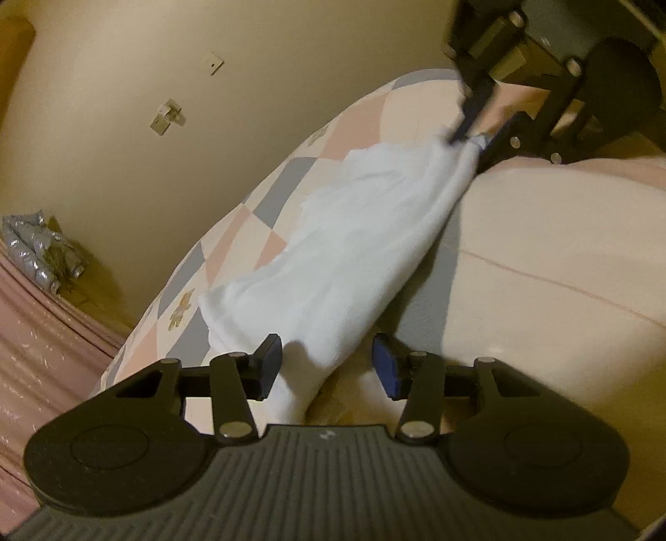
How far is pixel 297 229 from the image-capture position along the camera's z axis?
0.963ft

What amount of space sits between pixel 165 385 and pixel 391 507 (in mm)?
66

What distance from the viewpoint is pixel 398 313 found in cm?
15.1

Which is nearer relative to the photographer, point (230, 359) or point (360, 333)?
point (230, 359)

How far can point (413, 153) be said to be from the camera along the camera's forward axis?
0.232 m

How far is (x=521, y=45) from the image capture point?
10.5 cm

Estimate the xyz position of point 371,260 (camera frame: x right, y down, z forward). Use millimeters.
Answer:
(25, -2, 167)

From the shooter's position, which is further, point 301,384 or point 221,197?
point 221,197

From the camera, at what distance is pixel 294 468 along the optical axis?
0.157ft

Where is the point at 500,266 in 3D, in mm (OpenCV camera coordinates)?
(76, 1, 119)

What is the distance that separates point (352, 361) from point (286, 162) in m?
0.493

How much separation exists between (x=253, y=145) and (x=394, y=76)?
75.9 centimetres

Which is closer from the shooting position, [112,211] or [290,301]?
[290,301]

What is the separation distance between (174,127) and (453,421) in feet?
5.268

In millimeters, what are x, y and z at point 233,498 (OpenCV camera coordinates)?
(-15, 40, 39)

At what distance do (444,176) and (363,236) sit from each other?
6.5cm

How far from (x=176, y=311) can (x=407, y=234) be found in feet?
1.341

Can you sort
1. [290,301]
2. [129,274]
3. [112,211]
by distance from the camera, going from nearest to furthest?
[290,301] → [112,211] → [129,274]

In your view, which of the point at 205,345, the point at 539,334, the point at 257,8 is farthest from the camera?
the point at 257,8

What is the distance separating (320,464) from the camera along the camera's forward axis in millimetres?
49

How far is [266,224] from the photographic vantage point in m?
0.386

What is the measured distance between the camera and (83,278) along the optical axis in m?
1.595

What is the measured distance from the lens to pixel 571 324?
0.079m
